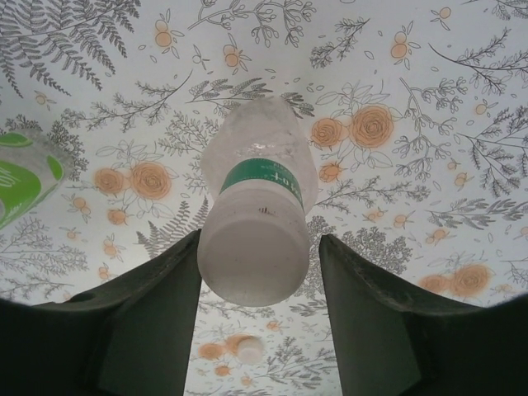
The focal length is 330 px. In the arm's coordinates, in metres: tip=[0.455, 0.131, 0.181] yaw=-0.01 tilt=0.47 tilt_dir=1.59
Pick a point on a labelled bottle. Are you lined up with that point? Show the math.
Labelled bottle: pixel (257, 176)
Spot straight below the gripper: (261, 238)
Gap right in the image ≈ -0.002 m
Gap up in the image ≈ 0.025 m
Image right, in the arm's axes = (cos(yaw), sin(yaw)) = (cos(-0.01), sin(-0.01)) = (1.000, -0.010)
Image up, in the arm's axes = (-sin(yaw), cos(yaw)) = (0.010, 1.000)
Move = gap right * image right + gap up * image up = -0.002 * (1.000, -0.010) + 0.025 * (0.010, 1.000) = (-0.002, 0.025) m
Target = tip + move = (0.455, 0.131) + (-0.002, 0.025) = (0.453, 0.156) m
Distance to move = sqrt((-0.002)^2 + 0.025^2) = 0.025 m
Lined up (within 0.02 m)? 0.025 >= 0.02, so no
